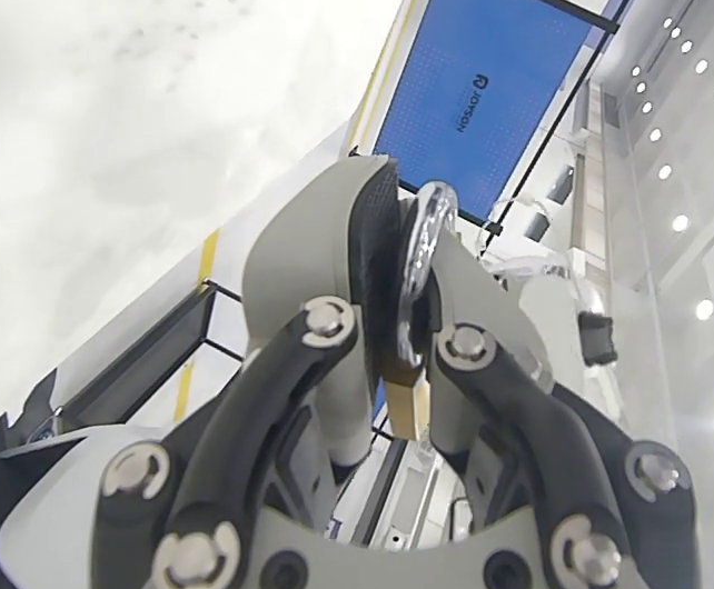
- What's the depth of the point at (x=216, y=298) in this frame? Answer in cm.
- Around 283.0 cm.
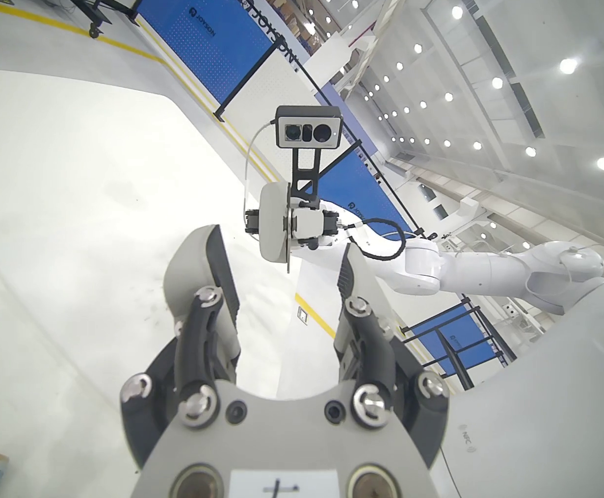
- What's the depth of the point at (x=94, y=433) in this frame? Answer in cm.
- Around 16.9 cm.
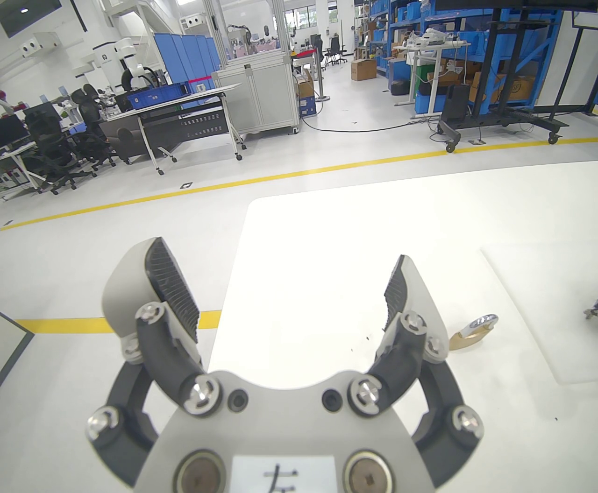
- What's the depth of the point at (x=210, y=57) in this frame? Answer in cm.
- Around 619.0 cm.
